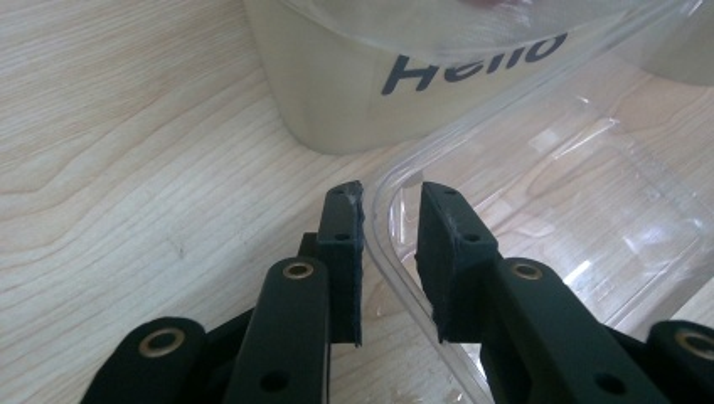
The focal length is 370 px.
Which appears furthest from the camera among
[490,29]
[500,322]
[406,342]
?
[406,342]

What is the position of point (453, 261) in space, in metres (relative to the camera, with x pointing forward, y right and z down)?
(0.078, 0.021, 0.013)

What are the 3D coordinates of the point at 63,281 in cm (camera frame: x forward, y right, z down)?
(13.8, -11.2, 3.0)

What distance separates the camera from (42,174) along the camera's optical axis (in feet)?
0.498

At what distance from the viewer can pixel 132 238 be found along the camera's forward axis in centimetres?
14.5

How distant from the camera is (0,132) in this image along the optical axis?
0.515 feet

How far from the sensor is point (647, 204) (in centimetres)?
16.9

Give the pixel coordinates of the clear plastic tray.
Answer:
(539, 209)

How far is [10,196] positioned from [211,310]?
0.317 ft

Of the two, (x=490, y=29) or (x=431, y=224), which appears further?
(x=490, y=29)

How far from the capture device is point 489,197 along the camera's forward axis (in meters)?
0.165

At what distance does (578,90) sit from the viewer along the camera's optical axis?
0.188 m

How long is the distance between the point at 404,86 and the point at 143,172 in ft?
0.375

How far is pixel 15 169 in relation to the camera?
0.498ft

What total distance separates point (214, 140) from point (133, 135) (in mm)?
35

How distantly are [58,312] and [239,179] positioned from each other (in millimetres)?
82

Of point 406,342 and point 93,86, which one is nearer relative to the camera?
point 406,342

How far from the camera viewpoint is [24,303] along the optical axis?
134mm
